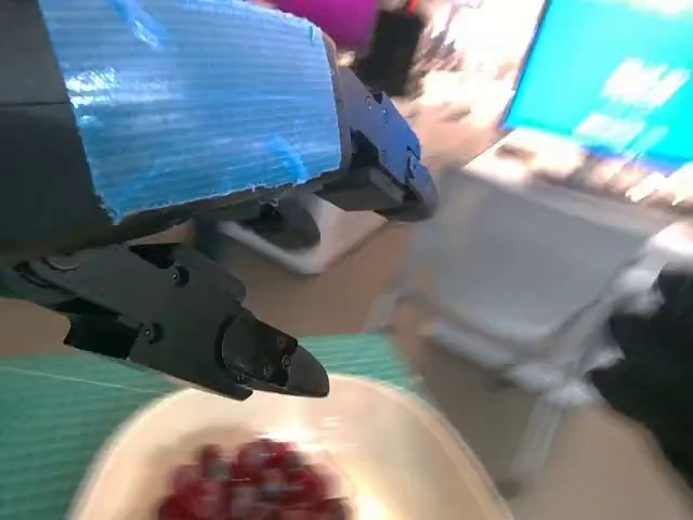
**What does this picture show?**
A black robot gripper with blue tape on it is held above a pale bowl of dark red, grape-like fruit, with a blurry room in the background.

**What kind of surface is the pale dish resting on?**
It is resting on a green surface that looks like a cutting mat.

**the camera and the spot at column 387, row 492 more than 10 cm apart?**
yes

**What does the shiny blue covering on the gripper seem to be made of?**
Plastic tape or film

